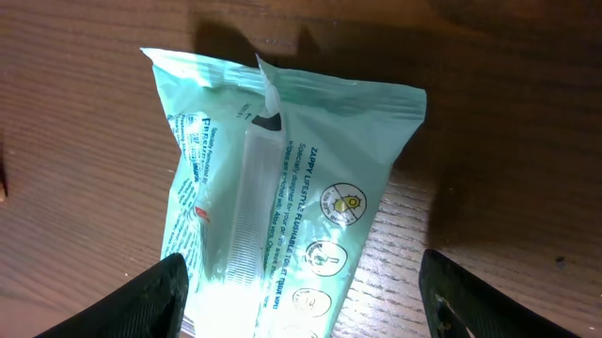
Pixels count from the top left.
sensor-to-spot at 508,308 distance (mm): 60
the spot at 150,26 z distance from camera (mm): 112
the spot at 397,179 camera depth (mm): 100
line length the spot at 339,286 to the spot at 438,36 (mm): 80
camera distance difference the spot at 87,167 vs the spot at 339,286 (mm): 47
camera-to-spot at 302,174 distance (mm): 82
the spot at 438,36 depth from viewpoint (mm): 85
